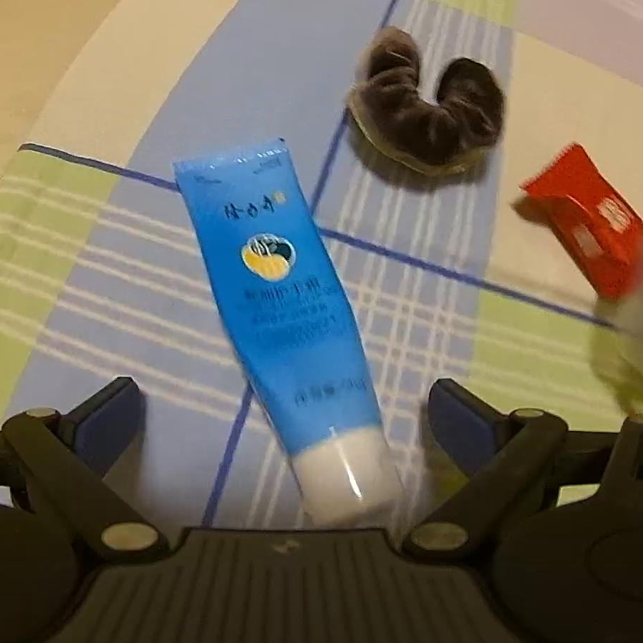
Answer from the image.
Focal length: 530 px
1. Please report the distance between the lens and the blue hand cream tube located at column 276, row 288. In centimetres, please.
The estimated depth of the blue hand cream tube located at column 276, row 288 from the camera is 17.5 cm.
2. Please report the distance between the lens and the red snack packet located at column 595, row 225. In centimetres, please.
The estimated depth of the red snack packet located at column 595, row 225 from the camera is 18.2 cm.
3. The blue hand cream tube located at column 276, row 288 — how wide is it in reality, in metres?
The physical width of the blue hand cream tube located at column 276, row 288 comes out to 0.040 m.
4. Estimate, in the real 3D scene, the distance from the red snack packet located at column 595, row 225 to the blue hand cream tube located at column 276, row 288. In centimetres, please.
The segment joining the red snack packet located at column 595, row 225 and the blue hand cream tube located at column 276, row 288 has a length of 12.7 cm.
